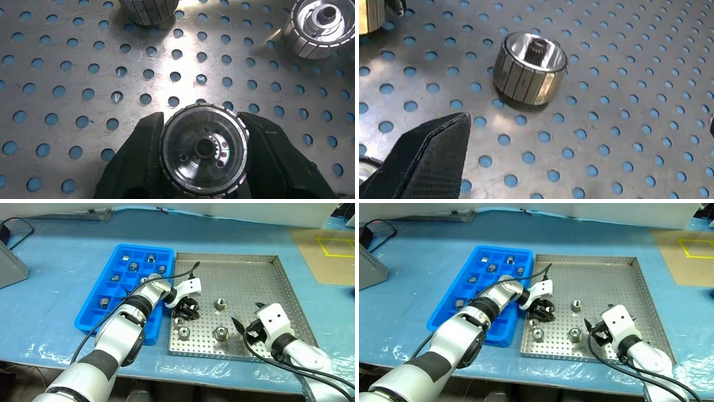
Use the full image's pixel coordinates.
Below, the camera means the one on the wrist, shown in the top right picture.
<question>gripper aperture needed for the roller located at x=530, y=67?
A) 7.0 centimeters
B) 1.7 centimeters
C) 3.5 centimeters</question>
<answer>C</answer>
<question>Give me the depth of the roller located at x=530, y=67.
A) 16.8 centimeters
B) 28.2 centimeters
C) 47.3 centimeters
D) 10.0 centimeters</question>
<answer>A</answer>
